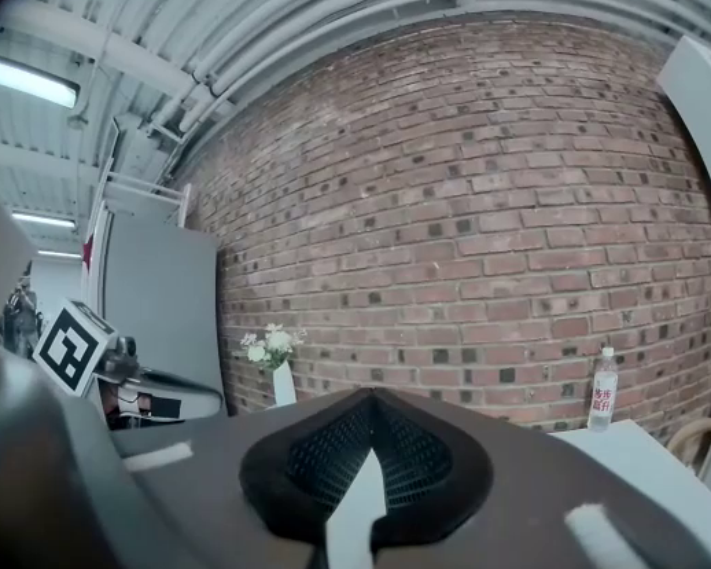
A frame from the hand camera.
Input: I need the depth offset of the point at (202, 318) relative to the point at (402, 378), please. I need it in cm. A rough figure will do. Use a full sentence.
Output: The depth gap between the point at (402, 378) and the farther point at (202, 318) is 29 cm.
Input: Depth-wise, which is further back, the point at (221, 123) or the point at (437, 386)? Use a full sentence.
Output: From the camera's viewpoint, the farther of the point at (221, 123) and the point at (437, 386) is the point at (221, 123).
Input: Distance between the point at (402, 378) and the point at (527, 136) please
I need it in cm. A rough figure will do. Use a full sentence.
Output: The 3D distance between the point at (402, 378) and the point at (527, 136) comes to 83 cm.
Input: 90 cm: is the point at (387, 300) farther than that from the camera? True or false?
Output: false
